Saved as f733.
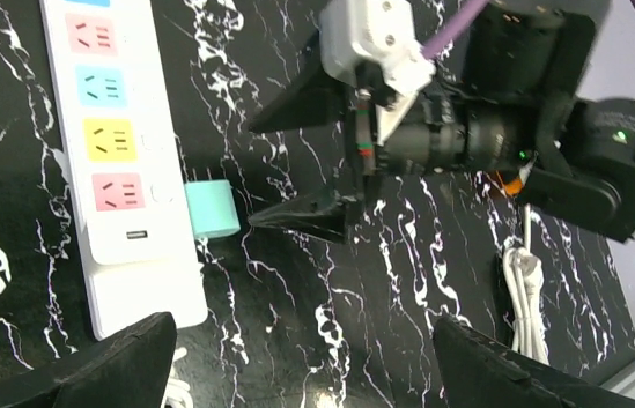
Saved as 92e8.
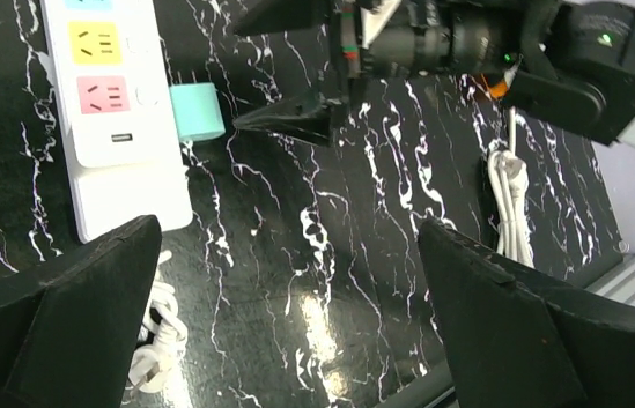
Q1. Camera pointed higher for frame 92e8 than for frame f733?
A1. no

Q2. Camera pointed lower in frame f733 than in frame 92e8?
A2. no

